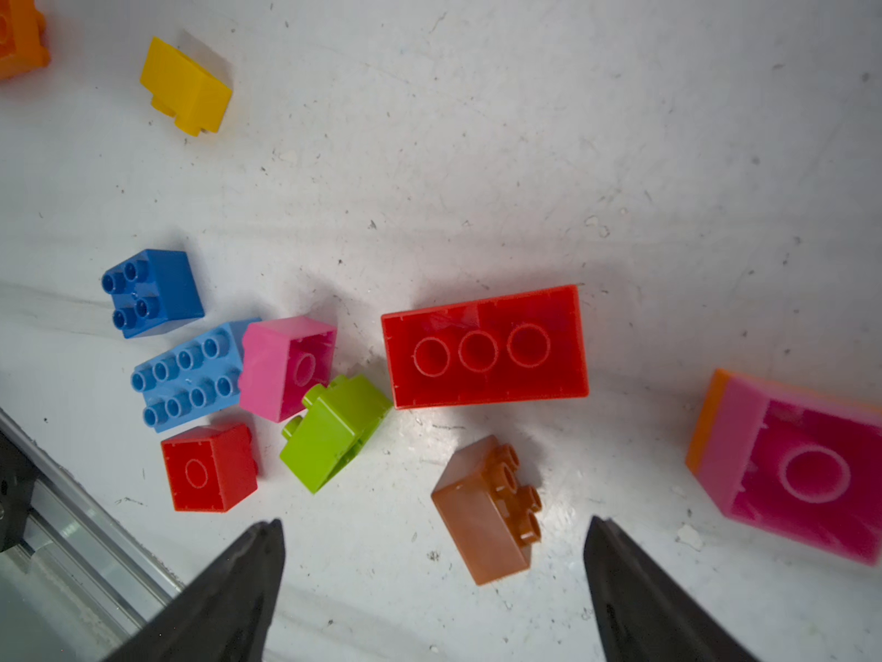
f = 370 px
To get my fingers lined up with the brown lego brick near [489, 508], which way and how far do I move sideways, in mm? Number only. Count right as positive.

+16

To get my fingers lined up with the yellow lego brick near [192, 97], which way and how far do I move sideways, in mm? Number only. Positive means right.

-101

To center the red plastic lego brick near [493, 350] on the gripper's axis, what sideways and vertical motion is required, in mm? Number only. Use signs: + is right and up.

+18, +29

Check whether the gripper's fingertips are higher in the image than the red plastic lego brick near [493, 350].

No.

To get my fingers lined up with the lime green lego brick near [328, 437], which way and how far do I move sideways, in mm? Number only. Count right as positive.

-38

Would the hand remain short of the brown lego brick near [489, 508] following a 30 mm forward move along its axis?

No.

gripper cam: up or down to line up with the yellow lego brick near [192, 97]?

up

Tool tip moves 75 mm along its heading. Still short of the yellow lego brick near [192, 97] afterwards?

Yes.

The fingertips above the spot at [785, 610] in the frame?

Yes.

